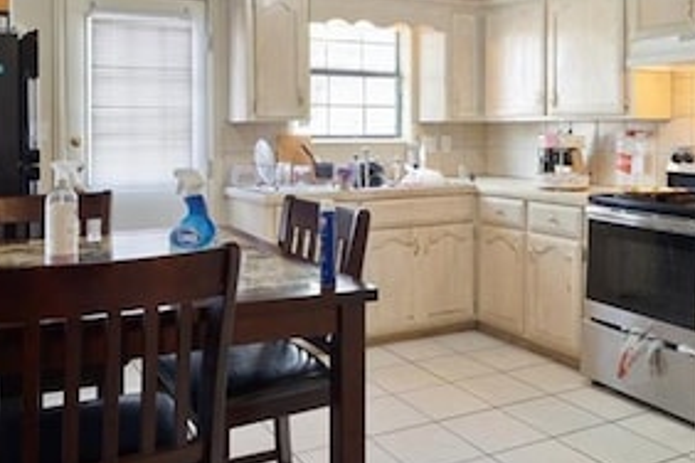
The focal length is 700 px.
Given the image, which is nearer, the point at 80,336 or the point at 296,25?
the point at 80,336

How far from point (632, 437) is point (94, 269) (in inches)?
100

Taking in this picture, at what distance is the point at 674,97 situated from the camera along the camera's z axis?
3.88 m

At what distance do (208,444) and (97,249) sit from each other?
799mm

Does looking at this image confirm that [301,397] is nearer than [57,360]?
No

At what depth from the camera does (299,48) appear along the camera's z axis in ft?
13.5

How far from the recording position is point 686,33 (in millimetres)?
3306

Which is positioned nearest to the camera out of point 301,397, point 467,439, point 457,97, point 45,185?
point 301,397

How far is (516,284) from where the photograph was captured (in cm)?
415

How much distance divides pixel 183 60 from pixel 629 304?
280cm

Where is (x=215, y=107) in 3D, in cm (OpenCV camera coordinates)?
(-82, -79, 423)

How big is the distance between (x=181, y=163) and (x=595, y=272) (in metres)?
2.41

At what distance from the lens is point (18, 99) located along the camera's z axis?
2.84 meters

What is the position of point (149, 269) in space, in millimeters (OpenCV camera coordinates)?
(-379, 65, 1337)

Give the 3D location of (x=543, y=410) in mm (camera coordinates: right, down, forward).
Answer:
(871, 772, 3348)

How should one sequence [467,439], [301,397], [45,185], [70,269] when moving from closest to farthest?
[70,269]
[301,397]
[467,439]
[45,185]

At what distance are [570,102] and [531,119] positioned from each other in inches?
14.4

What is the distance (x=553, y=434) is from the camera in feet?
10.2

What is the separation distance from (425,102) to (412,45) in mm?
417

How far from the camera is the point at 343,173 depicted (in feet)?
14.5

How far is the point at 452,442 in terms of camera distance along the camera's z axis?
118 inches

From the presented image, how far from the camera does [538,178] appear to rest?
4560 millimetres

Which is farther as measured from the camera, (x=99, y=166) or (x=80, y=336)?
(x=99, y=166)
